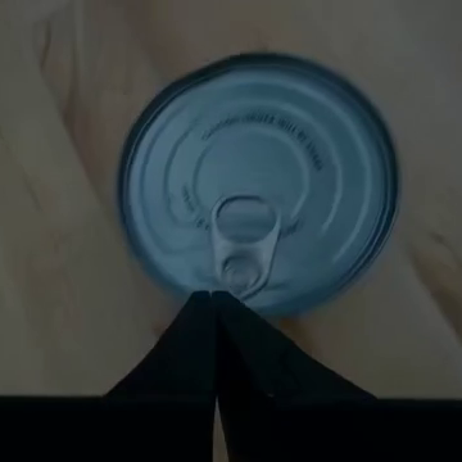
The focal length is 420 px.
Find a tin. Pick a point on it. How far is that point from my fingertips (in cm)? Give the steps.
Where the fingertips would meet: at (212, 305), depth ~ 10.9 cm
Tin: at (258, 198), depth ~ 12.6 cm
Forward = object depth - fingertip depth = 12.6 - 10.9 = 1.7 cm
Right of the fingertips ~ 1.6 cm
Down from the fingertips ~ -2.9 cm
Distance = sqrt(forward**2 + right**2 + down**2) = sqrt(1.7**2 + 1.6**2 + (-2.9)**2) = 3.7 cm
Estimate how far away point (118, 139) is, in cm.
17.4
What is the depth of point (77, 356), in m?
0.157
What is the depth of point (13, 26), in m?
0.201
